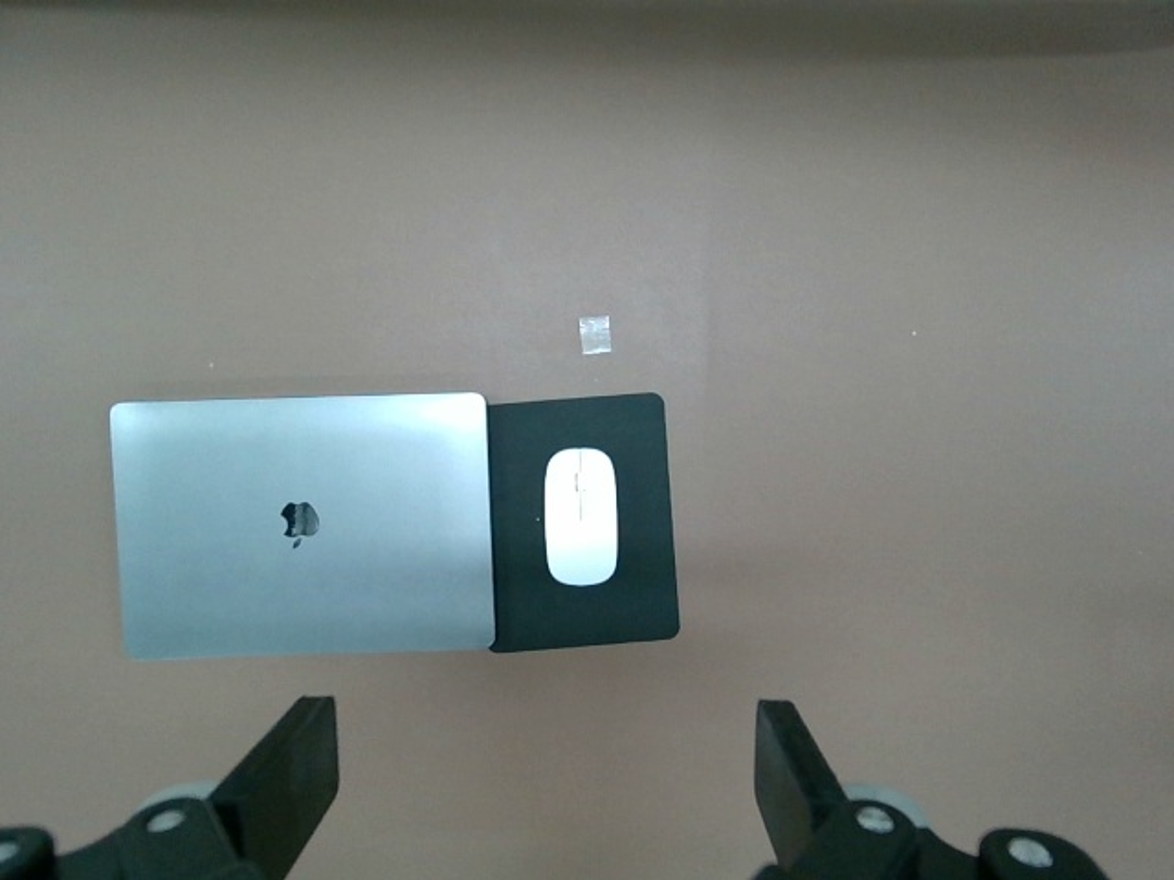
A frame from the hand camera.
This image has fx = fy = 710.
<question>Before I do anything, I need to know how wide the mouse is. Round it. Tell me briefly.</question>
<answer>Somewhere near 6 cm.</answer>
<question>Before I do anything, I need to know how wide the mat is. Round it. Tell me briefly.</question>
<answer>Somewhere near 15 cm.</answer>
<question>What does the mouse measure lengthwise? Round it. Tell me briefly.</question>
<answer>It's about 11 cm long.</answer>
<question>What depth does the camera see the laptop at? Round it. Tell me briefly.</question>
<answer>Roughly 57 cm from the viewpoint.</answer>
